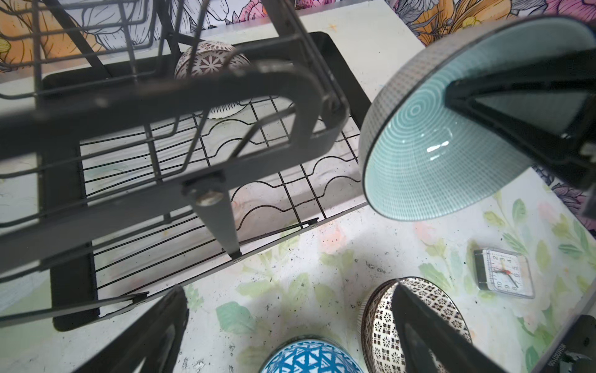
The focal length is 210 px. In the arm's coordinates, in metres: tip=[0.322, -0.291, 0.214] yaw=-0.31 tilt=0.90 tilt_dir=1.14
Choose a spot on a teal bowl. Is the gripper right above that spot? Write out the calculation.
Teal bowl: pixel (429, 168)
Spot straight below the gripper: (266, 287)
Error right in the picture ≈ 0.114 m
Error up in the picture ≈ 0.081 m
Picture right, in the arm's axes = (cos(yaw), sin(yaw)) = (cos(-0.31), sin(-0.31)) = (0.952, -0.305)
Picture up, in the arm's axes = (-sin(yaw), cos(yaw)) = (0.305, 0.952)
Move = error right × picture right + error up × picture up = 0.114 × (0.952, -0.305) + 0.081 × (0.305, 0.952) = (0.133, 0.042) m
Target = tip + move = (0.322, -0.291) + (0.133, 0.042) = (0.455, -0.249) m
Distance to move = √(0.133² + 0.042²) = 0.139 m
Lined up (within 0.02 m)? 0.139 ≥ 0.02, so no
